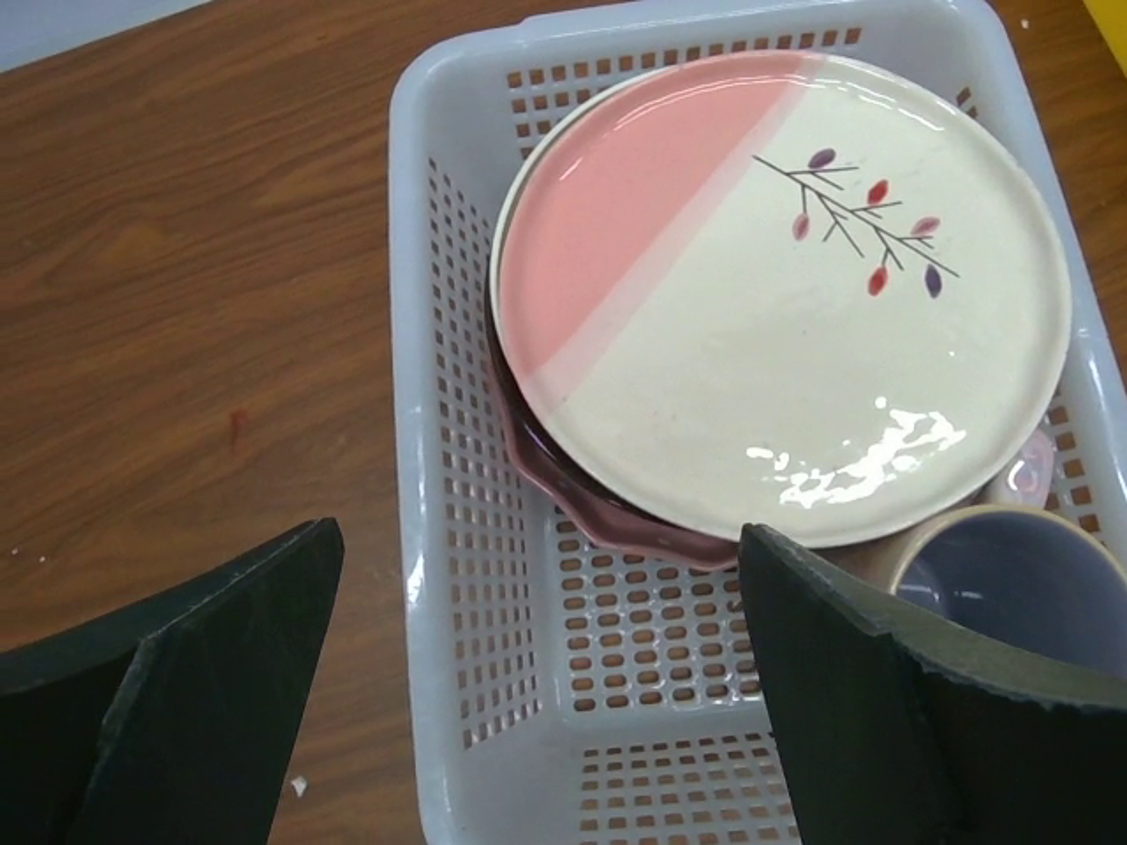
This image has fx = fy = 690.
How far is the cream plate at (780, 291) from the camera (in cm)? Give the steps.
True size ≈ 21.1 cm
Edges: (494, 272), (1070, 321)
Apparent size = √((1070 - 494)² + (321 - 272)²) = 578 px
Depth = focal length · true size / apparent size = 690 · 21.1 / 578 = 25.2 cm
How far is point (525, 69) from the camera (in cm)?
31.2
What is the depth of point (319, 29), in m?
0.44
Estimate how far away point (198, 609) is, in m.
0.09
